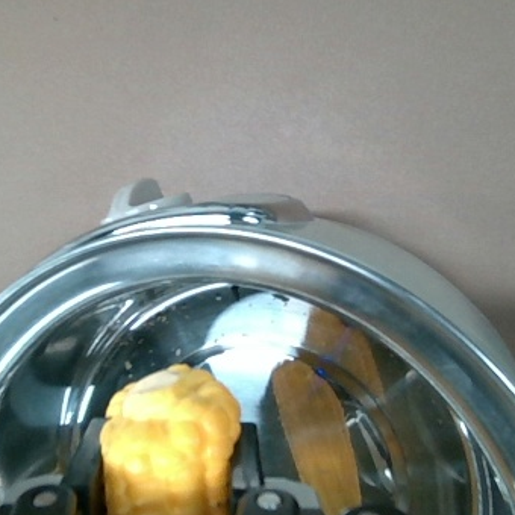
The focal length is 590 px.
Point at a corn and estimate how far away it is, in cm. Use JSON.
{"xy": [168, 470], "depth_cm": 12.8}
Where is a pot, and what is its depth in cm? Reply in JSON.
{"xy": [409, 287], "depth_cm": 15.8}
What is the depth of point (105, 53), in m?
0.340
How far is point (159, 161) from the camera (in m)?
0.331
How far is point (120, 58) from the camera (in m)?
0.337
